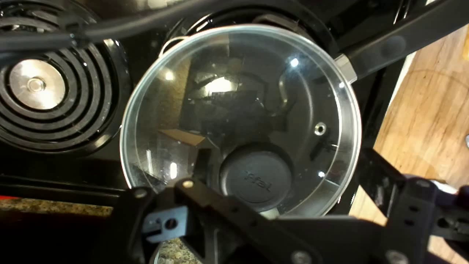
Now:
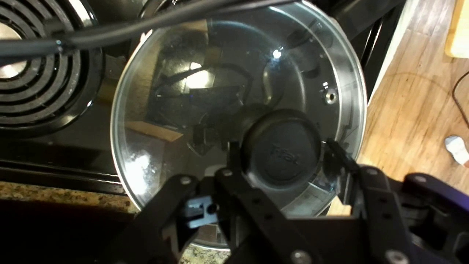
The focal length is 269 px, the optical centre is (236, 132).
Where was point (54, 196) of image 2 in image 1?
[87, 209]
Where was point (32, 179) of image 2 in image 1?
[70, 197]
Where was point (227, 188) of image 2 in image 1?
on the gripper
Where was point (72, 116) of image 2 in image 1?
[104, 140]
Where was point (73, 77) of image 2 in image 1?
[105, 106]
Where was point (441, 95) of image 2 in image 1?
[461, 91]
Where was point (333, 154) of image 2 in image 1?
moved
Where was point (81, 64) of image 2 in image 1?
[112, 94]
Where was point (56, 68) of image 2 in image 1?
[90, 98]
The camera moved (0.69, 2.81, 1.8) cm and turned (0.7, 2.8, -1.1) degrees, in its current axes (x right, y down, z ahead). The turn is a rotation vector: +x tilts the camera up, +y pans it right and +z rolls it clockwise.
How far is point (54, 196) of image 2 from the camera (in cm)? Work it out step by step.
Match in image 1: (87, 209)
Lens distortion: small
Without the rotation = (87, 209) rotated by (-0.7, -2.8, 1.1) degrees = (67, 212)
Shift in y = 212 - 196 = 16 px
Pixels from centre = 212 - 132 = 80 px
Depth = (focal length × move down - pixels from centre × move ahead) / shift = (269 × 2.81 - 80 × 1.8) / 16 = (755.89 - 144) / 16 = 611.89 / 16 = 38.2 cm
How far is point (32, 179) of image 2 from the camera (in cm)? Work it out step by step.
Match in image 1: (70, 197)
Lens distortion: small
Without the rotation = (70, 197) rotated by (-0.7, -2.8, 1.1) degrees = (49, 199)
Shift in y = 199 - 179 = 20 px
Pixels from centre = 199 - 132 = 67 px
Depth = (focal length × move down - pixels from centre × move ahead) / shift = (269 × 2.81 - 67 × 1.8) / 20 = (755.89 - 120.6) / 20 = 635.29 / 20 = 31.8 cm
